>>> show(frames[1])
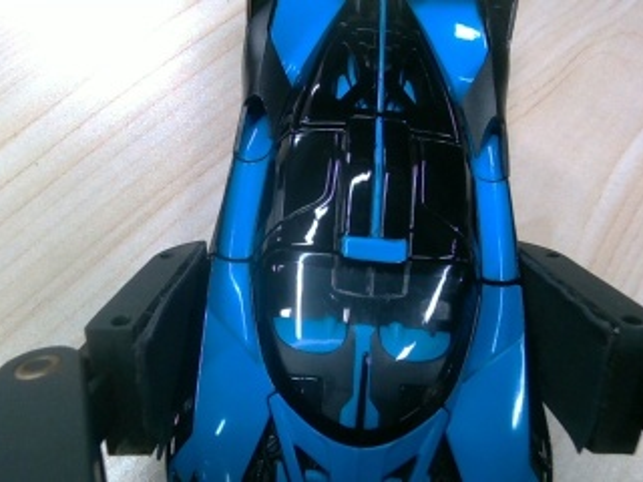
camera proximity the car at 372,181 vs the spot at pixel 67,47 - The car at 372,181
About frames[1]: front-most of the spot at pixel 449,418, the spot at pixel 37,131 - The spot at pixel 449,418
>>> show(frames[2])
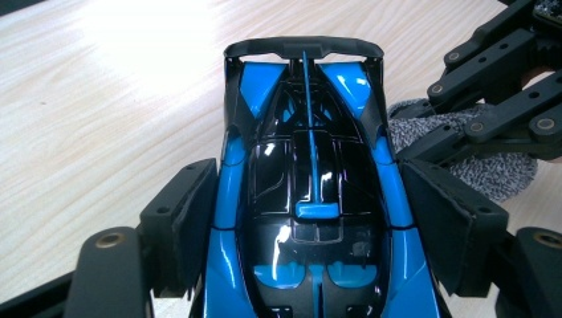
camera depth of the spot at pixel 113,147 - 8.9 inches
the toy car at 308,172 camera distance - 3.5 inches
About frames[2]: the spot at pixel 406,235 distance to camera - 3.2 inches
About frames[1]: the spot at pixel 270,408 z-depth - 2.7 inches
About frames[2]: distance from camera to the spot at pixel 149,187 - 8.4 inches
